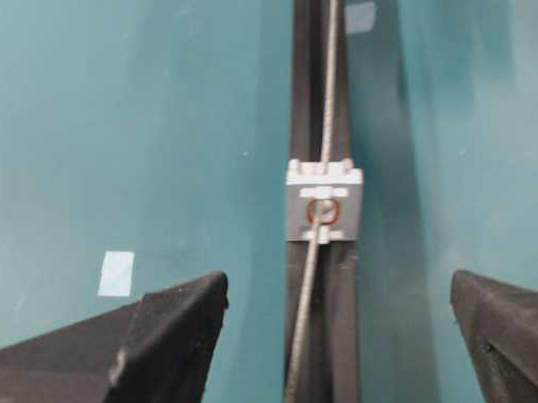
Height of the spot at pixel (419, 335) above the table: 0.000 meters.
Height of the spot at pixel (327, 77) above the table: 0.037 meters.
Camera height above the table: 0.202 meters.
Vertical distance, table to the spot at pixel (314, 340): 0.034 meters.
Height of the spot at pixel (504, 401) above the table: 0.097 meters.
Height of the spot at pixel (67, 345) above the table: 0.130 meters.
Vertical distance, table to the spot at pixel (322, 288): 0.033 meters.
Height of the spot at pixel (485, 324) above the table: 0.104 meters.
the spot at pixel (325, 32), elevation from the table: 0.035 meters.
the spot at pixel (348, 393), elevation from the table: 0.038 meters.
